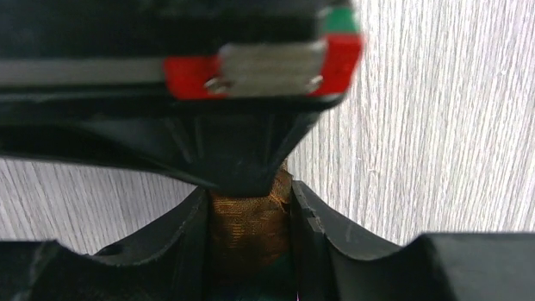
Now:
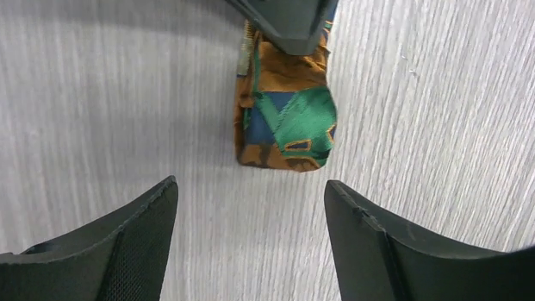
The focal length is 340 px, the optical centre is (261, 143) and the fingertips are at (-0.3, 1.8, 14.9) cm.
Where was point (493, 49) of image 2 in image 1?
[451, 133]
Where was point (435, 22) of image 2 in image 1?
[386, 123]
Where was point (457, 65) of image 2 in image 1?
[417, 155]
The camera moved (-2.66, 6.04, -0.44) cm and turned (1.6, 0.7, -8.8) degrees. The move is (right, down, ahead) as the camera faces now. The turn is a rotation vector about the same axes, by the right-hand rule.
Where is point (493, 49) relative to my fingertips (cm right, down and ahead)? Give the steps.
In image 1: (451, 133)
Lens distortion: small
With the camera's turn undone = (451, 133) rotated by (-1.6, -0.7, 8.8) degrees = (444, 171)
Disparity in y = 171 - 49 = 122 px
Pixels from centre = 171 - 143 = 28 px
Depth = (focal length × move down - pixels from centre × move ahead) / disparity = (340 × 6.04 - 28 × (-0.44)) / 122 = (2053.6 - (-12.32)) / 122 = 2065.92 / 122 = 16.9 cm
Right of the camera ≈ 11.7 cm
Down from the camera ≈ -4.7 cm
From the fingertips = (right, down, depth) - fingertips = (11.7, -4.7, 16.9) - (-0.3, 1.8, 14.9) = (12.0, -6.5, 2.0) cm
Would closing now pinch that exact spot? no
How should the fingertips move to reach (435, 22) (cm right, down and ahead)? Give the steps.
In image 1: (386, 123)
Lens distortion: small
With the camera's turn undone = (386, 123) rotated by (-1.6, -0.7, 8.8) degrees = (382, 151)
Disparity in y = 151 - 22 = 129 px
Pixels from centre = 151 - 143 = 8 px
Depth = (focal length × move down - pixels from centre × move ahead) / disparity = (340 × 6.04 - 8 × (-0.44)) / 129 = (2053.6 - (-3.52)) / 129 = 2057.12 / 129 = 15.9 cm
Right of the camera = (x - centre x) × depth / focal length = (435 - 261) × 15.9 / 340 = 8.1 cm
Down from the camera = (y - centre y) × depth / focal length = (22 - 143) × 15.9 / 340 = -5.7 cm
From the fingertips = (right, down, depth) - fingertips = (8.1, -5.7, 15.9) - (-0.3, 1.8, 14.9) = (8.4, -7.5, 1.0) cm
Would closing now pinch that exact spot? no
